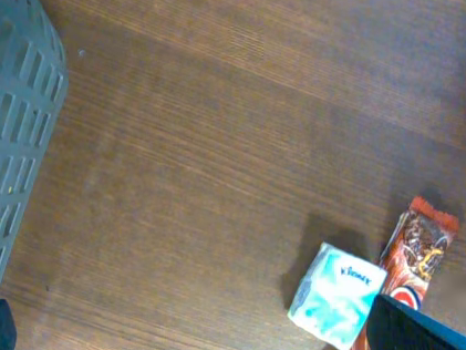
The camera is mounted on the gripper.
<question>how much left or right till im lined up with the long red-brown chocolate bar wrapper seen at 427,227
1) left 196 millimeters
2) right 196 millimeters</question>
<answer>2</answer>
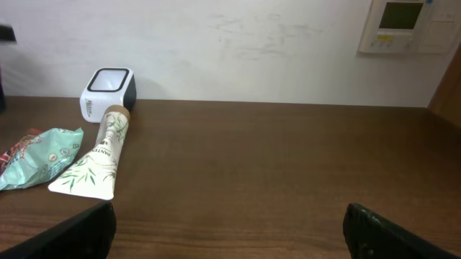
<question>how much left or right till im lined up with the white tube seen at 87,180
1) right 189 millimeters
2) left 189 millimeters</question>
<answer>2</answer>
